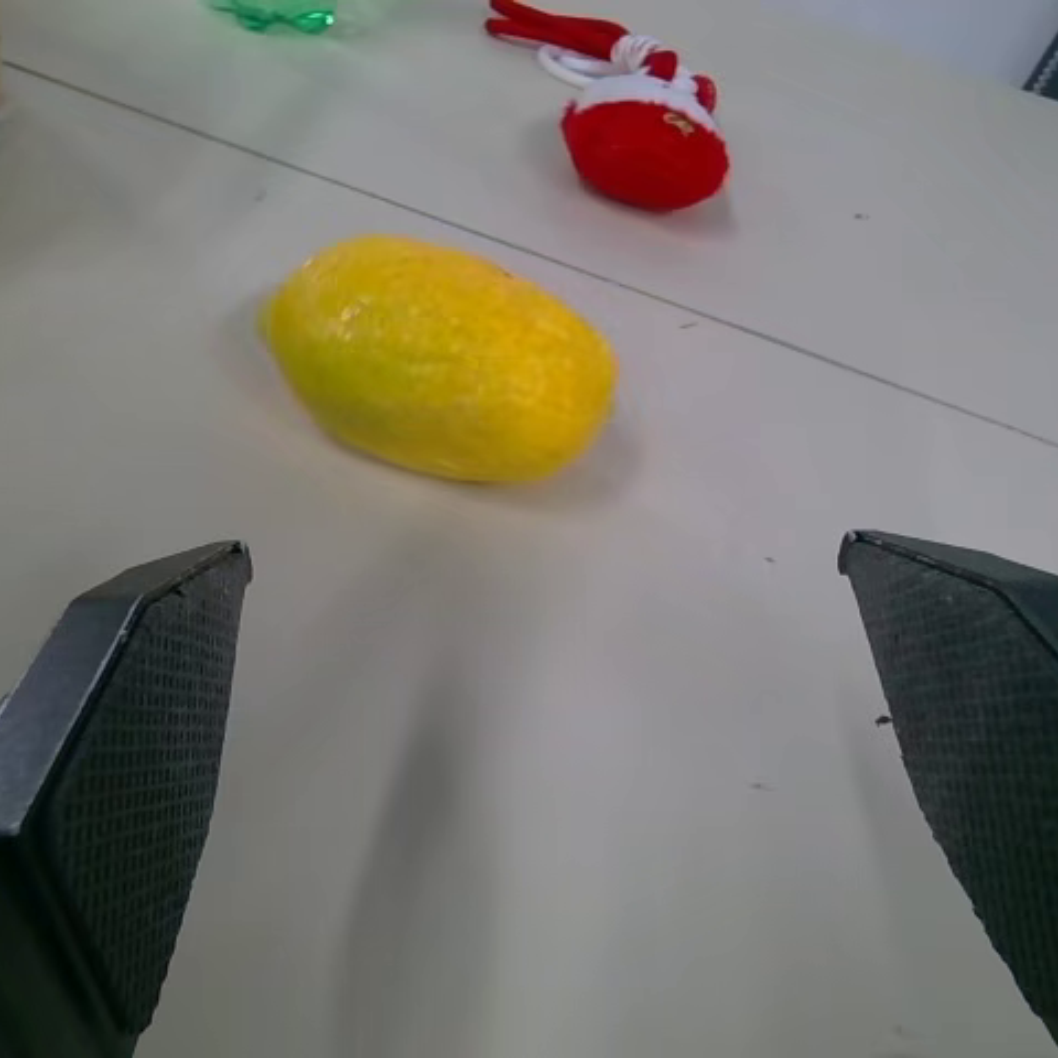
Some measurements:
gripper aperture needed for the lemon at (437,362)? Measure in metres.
Somewhere near 0.049 metres.
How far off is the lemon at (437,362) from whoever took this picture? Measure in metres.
About 0.177 metres from the camera.
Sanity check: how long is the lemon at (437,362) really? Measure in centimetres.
Estimated 7.5 centimetres.
